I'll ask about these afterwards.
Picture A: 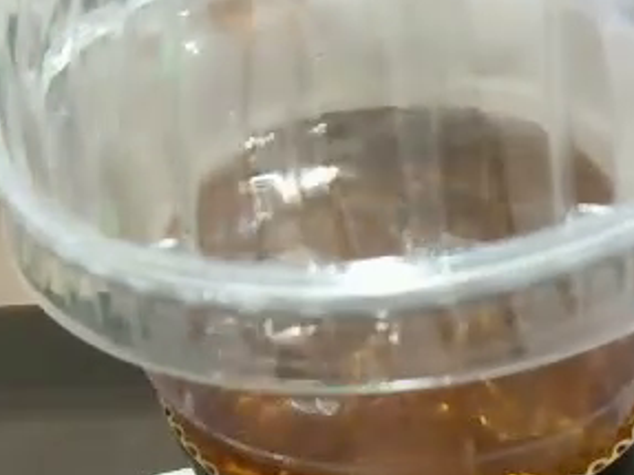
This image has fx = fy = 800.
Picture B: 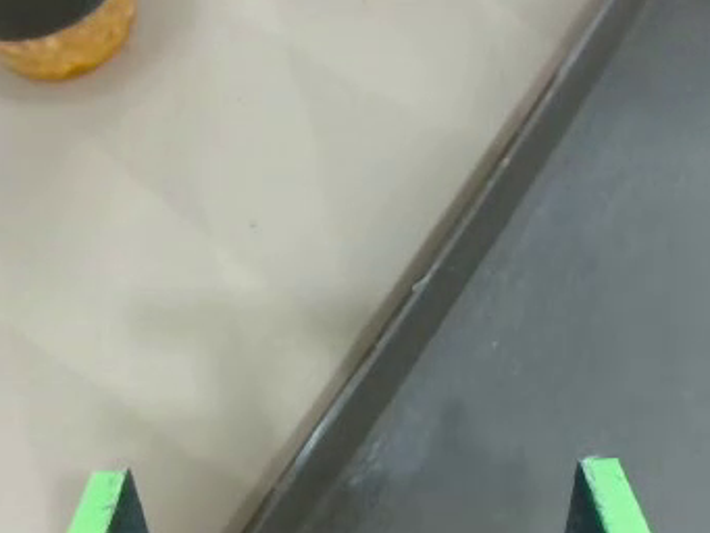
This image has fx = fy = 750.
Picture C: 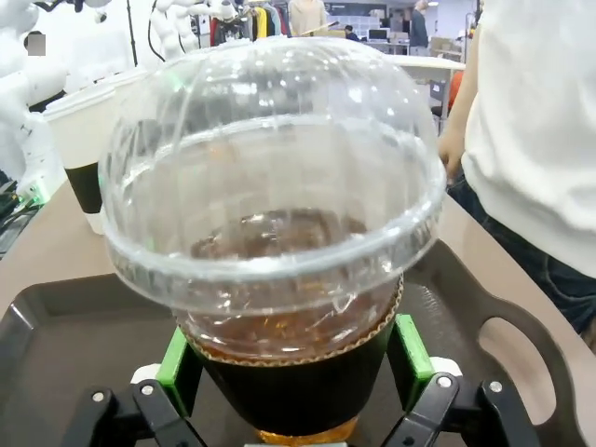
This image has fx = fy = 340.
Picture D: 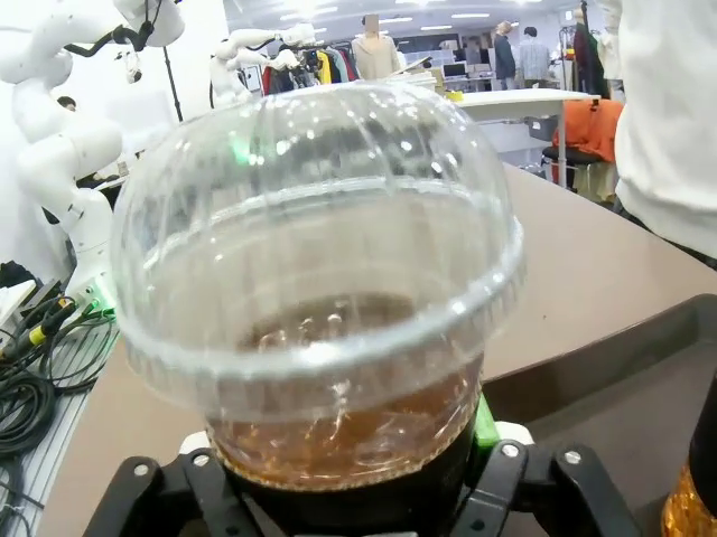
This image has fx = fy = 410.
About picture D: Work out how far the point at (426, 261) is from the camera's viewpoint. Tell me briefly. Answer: 7.6 cm or so.
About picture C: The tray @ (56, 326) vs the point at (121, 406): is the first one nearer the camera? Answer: no
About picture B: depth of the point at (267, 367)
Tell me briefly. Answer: Close to 24.3 cm.
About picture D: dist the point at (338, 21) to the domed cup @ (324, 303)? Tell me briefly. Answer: I'd say 593.9 cm.
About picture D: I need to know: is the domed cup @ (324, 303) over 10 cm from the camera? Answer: no
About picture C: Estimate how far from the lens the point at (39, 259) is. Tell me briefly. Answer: 32.1 cm or so.
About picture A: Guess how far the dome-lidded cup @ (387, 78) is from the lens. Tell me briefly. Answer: Roughly 7.7 cm.
